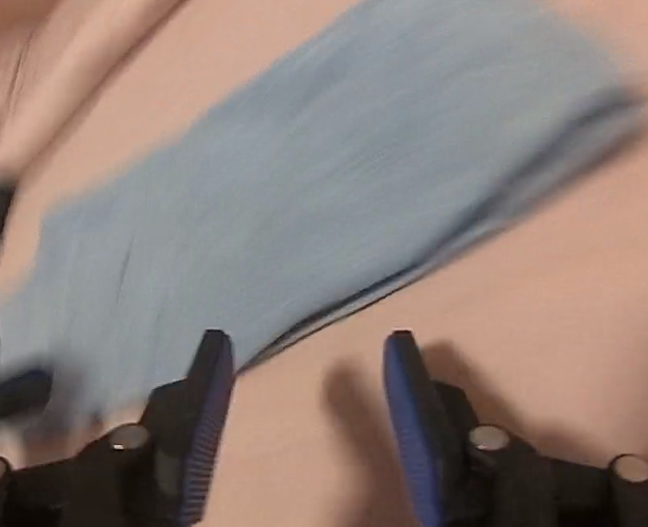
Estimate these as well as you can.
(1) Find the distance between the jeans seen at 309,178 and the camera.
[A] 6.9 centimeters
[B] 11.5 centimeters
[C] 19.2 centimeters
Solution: [C] 19.2 centimeters
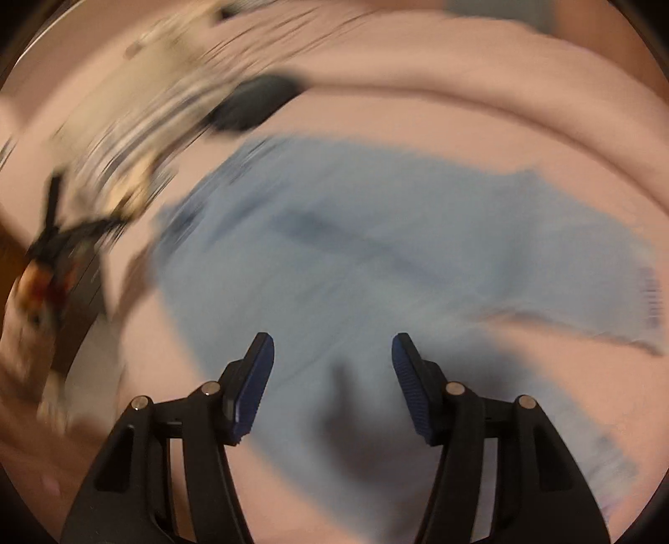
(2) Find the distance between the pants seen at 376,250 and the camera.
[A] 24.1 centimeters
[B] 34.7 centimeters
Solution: [A] 24.1 centimeters
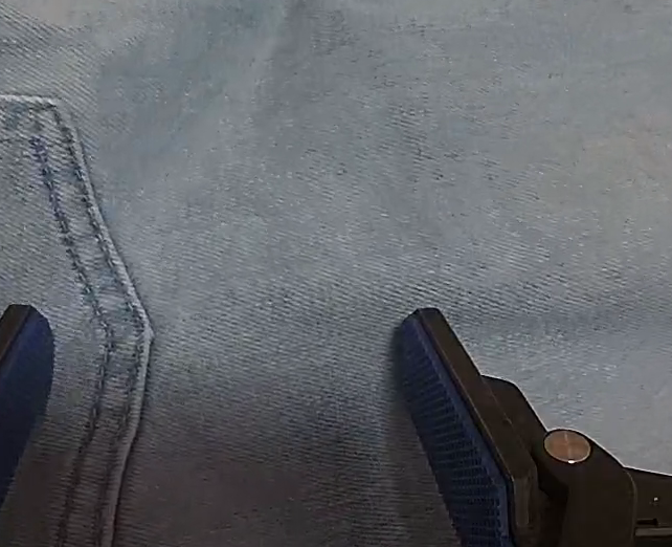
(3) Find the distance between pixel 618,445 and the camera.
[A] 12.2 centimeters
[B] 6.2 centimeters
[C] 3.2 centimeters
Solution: [A] 12.2 centimeters
